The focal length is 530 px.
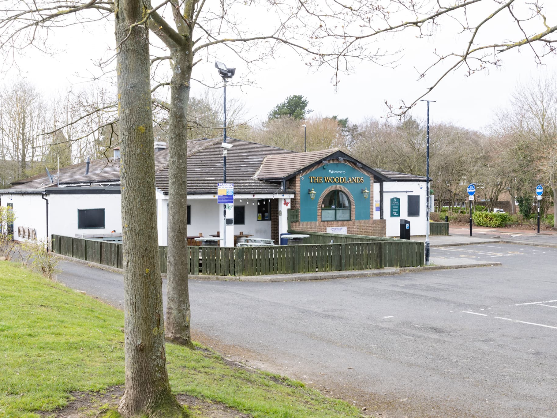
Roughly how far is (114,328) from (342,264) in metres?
11.1

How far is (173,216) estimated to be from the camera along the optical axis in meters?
8.16

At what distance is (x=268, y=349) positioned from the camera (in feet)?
29.3

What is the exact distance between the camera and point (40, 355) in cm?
608

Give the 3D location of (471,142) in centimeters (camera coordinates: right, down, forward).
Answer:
(1813, -621, 5017)

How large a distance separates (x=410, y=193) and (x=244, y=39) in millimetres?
24552

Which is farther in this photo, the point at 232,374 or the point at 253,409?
the point at 232,374

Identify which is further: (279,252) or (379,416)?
(279,252)

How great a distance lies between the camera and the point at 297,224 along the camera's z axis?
2630 cm

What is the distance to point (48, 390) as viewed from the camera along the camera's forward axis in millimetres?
4991

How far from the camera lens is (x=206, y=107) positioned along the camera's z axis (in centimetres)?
4390

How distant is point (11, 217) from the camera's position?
61.3 feet

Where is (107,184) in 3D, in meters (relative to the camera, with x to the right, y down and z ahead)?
(-8.83, -1.28, 27.59)

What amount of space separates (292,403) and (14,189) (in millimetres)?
29375

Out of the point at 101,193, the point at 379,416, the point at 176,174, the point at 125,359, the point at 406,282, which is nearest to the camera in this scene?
the point at 125,359

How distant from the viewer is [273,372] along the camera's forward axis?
7617 mm

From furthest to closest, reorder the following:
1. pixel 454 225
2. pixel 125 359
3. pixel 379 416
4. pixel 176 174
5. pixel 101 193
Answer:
pixel 454 225 > pixel 101 193 > pixel 176 174 > pixel 379 416 > pixel 125 359

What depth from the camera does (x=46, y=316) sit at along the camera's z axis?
26.7 feet

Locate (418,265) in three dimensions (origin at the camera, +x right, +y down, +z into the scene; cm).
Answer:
(523, 209, 1994)

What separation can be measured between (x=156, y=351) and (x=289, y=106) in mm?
66506

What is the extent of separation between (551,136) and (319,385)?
127 ft

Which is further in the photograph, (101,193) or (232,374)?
(101,193)

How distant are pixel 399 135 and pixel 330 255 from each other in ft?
117
